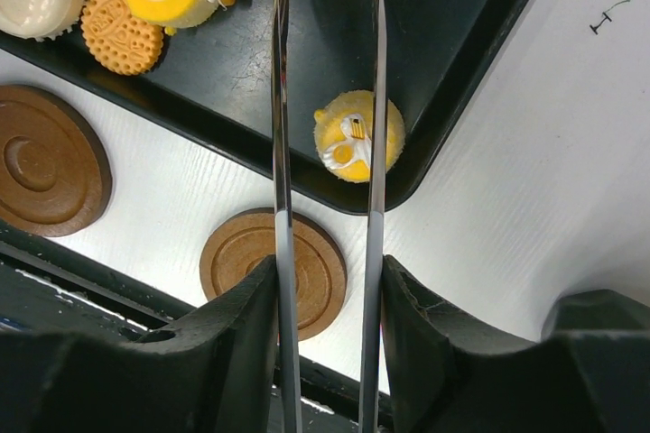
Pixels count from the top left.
Input: The yellow cupcake at (345,117): how far in front of the fingers, along the direction the hand points, in cm? A rough figure will do. Don't use digits.
Output: Nine centimetres
